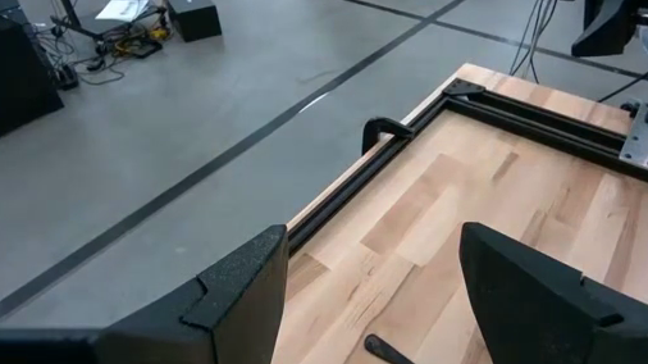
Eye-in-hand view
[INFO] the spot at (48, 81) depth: 235 cm
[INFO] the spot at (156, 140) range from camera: 218 cm
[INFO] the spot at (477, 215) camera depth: 55 cm
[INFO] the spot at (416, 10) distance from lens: 324 cm
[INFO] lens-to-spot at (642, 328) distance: 6 cm
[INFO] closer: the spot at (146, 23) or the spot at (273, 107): the spot at (273, 107)
